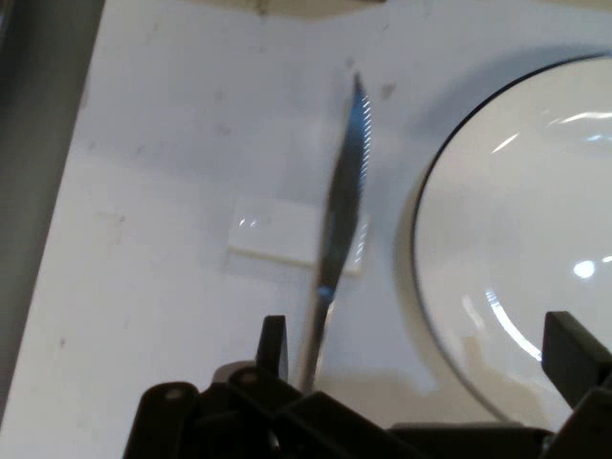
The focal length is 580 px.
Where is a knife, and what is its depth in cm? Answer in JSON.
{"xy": [346, 183], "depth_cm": 30.3}
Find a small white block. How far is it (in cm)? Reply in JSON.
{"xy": [273, 234], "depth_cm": 30.1}
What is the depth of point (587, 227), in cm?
28.0
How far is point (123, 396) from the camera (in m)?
0.31
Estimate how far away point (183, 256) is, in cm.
32.2
